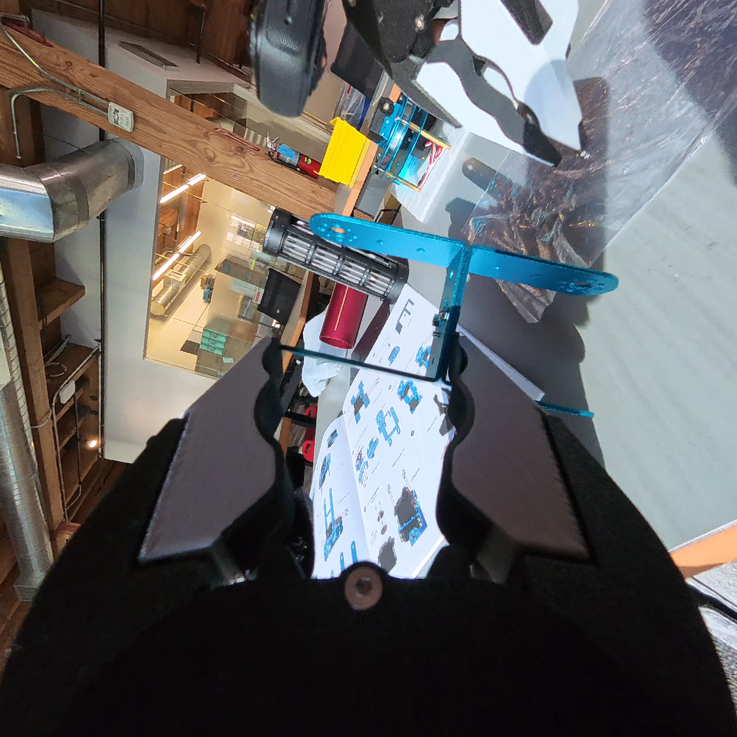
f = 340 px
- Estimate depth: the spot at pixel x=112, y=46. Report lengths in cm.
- 319.0 cm.
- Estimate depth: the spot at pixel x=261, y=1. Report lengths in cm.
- 13.6 cm.
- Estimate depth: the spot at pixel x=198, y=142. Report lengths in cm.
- 226.0 cm.
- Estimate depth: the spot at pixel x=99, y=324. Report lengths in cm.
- 471.3 cm.
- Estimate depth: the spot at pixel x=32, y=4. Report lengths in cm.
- 284.0 cm.
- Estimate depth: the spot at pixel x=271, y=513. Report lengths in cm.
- 6.9 cm.
